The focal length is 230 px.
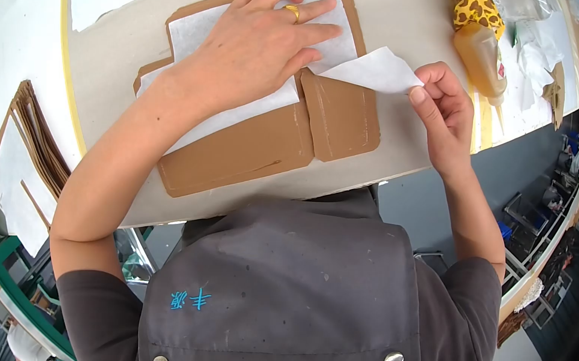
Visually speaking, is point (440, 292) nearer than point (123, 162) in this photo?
No

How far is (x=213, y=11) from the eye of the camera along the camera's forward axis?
0.569 ft

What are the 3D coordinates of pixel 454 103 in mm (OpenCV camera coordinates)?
(151, -64, 161)

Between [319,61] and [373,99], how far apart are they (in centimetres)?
7.3

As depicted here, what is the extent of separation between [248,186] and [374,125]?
6.04 inches

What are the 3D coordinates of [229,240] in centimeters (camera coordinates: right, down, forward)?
(-5.1, 5.2, 19.0)

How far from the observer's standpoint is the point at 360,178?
26.4cm

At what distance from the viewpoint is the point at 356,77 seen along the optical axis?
178 millimetres

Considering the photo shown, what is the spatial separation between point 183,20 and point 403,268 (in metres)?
0.303

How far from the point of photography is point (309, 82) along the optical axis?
0.689 ft

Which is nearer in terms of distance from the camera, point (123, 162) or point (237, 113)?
point (123, 162)

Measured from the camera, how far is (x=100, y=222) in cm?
14.9

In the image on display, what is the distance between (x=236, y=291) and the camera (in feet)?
0.527

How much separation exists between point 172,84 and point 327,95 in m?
0.146

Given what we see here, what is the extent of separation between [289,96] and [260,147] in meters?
0.062

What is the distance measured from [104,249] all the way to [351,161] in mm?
275

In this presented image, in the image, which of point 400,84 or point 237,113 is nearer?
point 400,84

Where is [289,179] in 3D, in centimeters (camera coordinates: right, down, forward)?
(0.0, -0.1, 25.1)

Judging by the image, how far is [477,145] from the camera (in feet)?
0.889

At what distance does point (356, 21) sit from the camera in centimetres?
19.5

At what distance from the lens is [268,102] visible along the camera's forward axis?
19.7 cm
